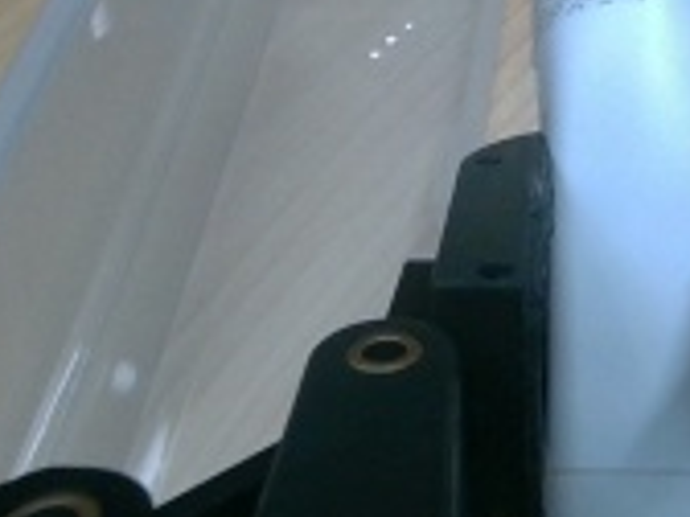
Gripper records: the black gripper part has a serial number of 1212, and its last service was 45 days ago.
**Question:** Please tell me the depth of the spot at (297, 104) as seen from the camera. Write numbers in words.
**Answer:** two hundred forty-four millimetres

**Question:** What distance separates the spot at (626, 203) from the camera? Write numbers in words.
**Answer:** eighty-four millimetres

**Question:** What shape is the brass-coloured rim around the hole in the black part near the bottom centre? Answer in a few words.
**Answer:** A round ring

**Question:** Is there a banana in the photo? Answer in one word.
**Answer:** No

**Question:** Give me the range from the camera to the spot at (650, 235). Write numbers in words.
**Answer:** eighty-three millimetres

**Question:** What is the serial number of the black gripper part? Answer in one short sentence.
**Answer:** The serial number of the black gripper part is 1212.

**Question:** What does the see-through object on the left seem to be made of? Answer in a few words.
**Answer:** Clear plastic

